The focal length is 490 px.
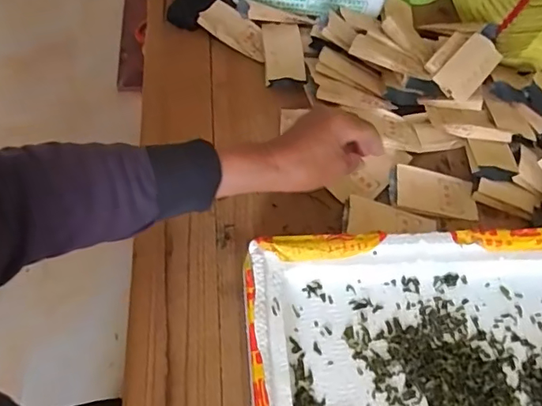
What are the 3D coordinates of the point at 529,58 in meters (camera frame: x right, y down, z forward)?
(0.348, -0.194, 0.663)

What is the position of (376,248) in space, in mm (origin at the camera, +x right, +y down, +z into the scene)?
(105, 45, 490)

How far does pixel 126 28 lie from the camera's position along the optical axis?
4.607 feet

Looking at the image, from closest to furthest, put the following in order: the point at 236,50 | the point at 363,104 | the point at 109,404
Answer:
the point at 109,404 → the point at 363,104 → the point at 236,50

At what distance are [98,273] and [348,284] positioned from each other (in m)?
0.69

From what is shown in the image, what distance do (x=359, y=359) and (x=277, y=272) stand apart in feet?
0.36

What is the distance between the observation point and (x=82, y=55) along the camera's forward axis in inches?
51.86

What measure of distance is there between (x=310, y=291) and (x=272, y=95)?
28.0 cm

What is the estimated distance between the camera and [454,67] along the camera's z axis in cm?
64.9

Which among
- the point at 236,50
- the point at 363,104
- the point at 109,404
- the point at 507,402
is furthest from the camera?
the point at 236,50

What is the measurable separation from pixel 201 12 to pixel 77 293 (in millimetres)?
640

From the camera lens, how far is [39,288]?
3.300ft

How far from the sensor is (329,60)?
67.2 centimetres

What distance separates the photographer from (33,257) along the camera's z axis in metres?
0.39

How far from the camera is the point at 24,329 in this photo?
984mm

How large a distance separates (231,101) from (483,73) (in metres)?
0.34

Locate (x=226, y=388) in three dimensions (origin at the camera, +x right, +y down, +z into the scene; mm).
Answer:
(-41, 169, 450)

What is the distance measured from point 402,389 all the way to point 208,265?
221mm

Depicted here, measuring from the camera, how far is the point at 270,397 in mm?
407

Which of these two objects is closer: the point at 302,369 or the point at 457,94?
the point at 302,369

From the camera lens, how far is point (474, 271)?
0.52 m

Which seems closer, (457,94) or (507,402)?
(507,402)
